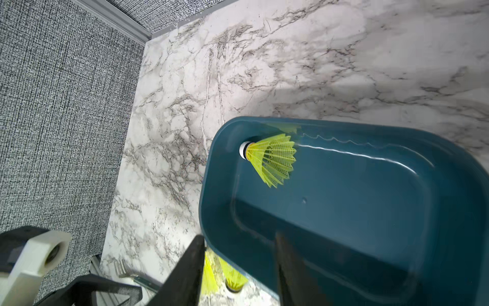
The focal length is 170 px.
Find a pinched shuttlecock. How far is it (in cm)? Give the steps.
Pixel: (270, 153)
Edge pixels: (255, 170), (289, 139)
Size in the image = √((289 - 255)² + (170 - 139)²) = 46 px
Physical size ≈ 5.8 cm
Distance from the camera = focal length · physical size / size in the image = 170 · 5.8 / 46 = 21.4 cm
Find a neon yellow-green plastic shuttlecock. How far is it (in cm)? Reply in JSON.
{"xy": [236, 281], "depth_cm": 22.2}
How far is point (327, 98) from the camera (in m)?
0.226
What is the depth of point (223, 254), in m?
0.208
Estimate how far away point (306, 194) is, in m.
0.221
